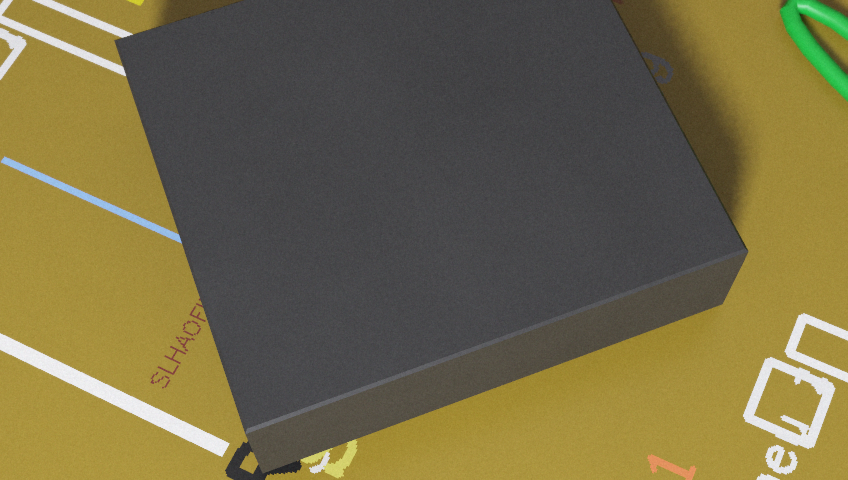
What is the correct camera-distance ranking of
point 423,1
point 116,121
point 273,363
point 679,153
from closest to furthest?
point 273,363 → point 679,153 → point 423,1 → point 116,121

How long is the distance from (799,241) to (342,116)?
12.8 cm

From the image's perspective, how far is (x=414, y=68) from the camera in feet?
1.114

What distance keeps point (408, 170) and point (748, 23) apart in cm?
12.5

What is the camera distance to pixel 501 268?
0.314 meters

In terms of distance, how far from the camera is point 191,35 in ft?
1.132

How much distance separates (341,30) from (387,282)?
7.4 cm

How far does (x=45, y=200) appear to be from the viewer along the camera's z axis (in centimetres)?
36.3

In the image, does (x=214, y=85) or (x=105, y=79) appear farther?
(x=105, y=79)

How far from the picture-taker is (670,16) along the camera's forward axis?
38.7cm

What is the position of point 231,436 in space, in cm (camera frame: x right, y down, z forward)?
(-4.9, 5.0, 33.2)

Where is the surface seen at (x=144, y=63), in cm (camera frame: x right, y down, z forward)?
(-7.3, -4.6, 34.1)

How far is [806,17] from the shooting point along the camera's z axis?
15.22 inches

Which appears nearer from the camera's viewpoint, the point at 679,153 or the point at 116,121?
the point at 679,153

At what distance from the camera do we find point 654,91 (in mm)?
336

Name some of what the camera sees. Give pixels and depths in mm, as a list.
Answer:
- box (419, 200): 323 mm

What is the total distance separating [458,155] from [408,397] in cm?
6.2

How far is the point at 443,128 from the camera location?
33.2 cm
